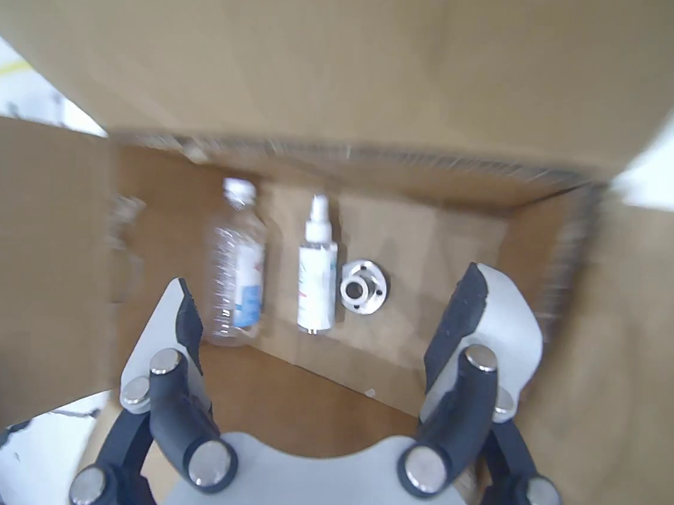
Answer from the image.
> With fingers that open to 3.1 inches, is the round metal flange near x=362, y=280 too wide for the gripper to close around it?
no
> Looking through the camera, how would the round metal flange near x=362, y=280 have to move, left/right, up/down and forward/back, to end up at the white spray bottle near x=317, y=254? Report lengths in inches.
left: 1.7, then up: 1.0, then back: 0.0
